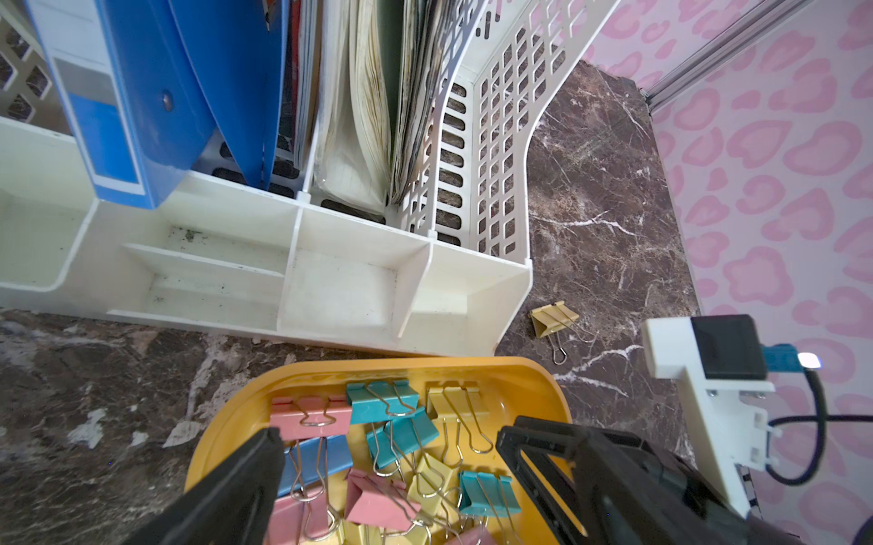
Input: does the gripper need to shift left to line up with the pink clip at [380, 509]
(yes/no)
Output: yes
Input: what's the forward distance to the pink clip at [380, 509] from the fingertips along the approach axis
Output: about 0.046 m
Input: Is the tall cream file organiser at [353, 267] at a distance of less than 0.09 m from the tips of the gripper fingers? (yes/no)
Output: no
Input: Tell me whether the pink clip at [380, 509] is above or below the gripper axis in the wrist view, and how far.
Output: down by 0.125 m
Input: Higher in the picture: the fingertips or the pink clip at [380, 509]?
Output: the fingertips
